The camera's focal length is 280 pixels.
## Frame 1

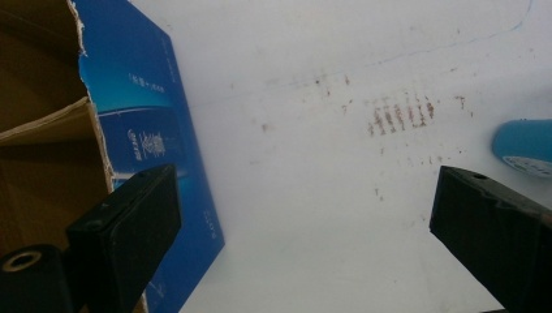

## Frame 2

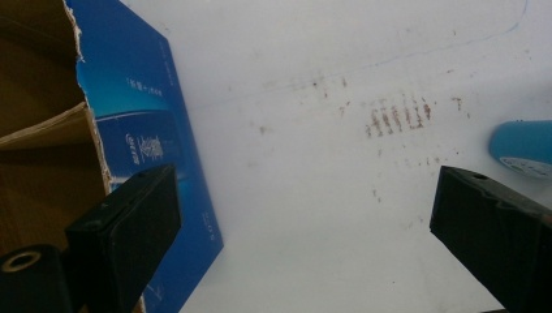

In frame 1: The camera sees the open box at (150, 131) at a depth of 22.0 centimetres.
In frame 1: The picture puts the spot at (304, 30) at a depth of 30.4 centimetres.
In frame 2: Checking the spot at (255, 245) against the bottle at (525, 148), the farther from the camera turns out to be the spot at (255, 245).
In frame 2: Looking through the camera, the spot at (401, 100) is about 30.6 centimetres away.
